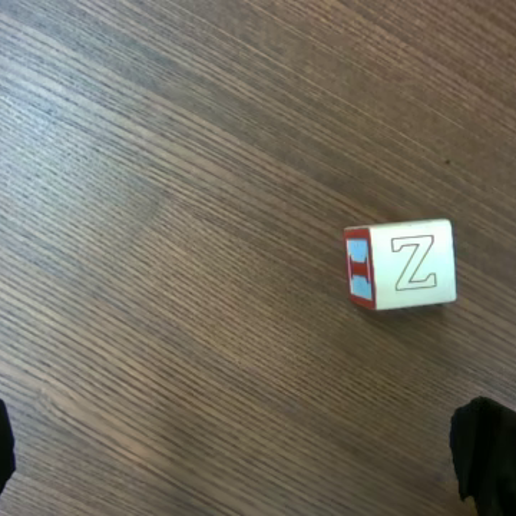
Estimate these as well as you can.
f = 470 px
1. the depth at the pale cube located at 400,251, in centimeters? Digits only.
16.3
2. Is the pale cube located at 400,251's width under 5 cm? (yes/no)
yes
